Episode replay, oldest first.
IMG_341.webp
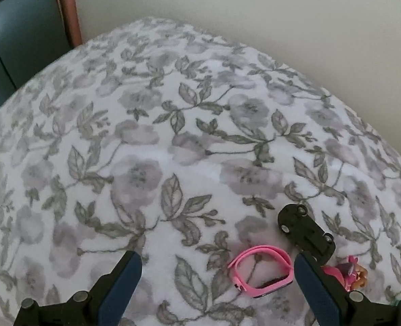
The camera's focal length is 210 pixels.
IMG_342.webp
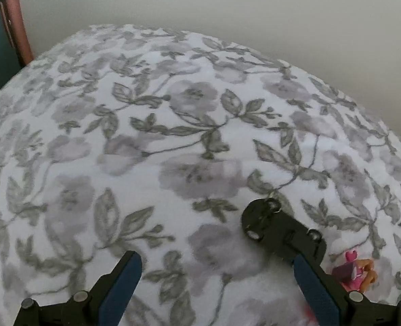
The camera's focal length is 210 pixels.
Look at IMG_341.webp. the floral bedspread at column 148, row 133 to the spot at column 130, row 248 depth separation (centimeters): 8.1
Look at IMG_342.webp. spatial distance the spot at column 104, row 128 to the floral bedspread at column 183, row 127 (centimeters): 9.7
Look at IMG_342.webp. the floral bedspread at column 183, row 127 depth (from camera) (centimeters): 22.8
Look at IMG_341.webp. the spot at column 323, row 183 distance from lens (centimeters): 24.2
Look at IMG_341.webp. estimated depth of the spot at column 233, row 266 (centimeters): 18.6
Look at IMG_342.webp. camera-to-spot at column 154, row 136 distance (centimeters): 22.0
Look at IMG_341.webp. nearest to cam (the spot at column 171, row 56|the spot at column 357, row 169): spot at column 357, row 169
